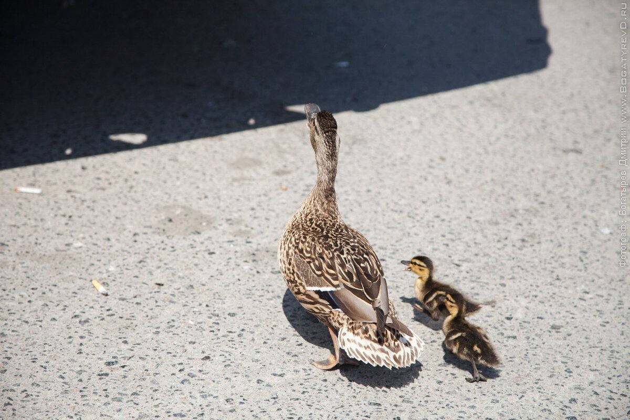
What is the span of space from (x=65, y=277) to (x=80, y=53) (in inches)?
276

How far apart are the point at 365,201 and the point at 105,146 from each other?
2.60 m

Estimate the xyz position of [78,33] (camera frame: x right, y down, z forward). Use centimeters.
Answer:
(-298, -222, 1637)

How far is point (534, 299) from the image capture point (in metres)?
9.10

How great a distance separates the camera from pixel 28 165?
1135 cm

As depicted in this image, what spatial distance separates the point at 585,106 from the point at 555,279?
565 centimetres

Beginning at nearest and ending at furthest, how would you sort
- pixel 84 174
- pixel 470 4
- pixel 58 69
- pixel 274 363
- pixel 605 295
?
1. pixel 274 363
2. pixel 605 295
3. pixel 84 174
4. pixel 58 69
5. pixel 470 4

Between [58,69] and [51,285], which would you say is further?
[58,69]

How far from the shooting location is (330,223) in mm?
8445

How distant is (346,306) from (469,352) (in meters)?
0.89

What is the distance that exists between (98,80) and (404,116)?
11.2 ft

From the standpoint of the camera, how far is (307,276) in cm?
758

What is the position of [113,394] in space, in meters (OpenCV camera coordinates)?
(-1.10, 1.01, 7.10)

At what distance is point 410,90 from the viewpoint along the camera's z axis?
14.9m

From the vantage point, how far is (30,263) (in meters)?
9.09

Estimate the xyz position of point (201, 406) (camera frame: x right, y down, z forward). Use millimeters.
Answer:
(-614, 1059, 7020)

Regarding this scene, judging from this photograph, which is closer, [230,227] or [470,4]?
[230,227]

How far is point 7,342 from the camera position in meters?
7.70

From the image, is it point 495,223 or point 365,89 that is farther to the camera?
point 365,89

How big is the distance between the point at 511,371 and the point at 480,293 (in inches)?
53.0

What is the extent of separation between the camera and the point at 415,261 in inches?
341

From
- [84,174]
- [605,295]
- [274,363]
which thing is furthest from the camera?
[84,174]

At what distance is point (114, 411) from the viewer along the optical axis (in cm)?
687
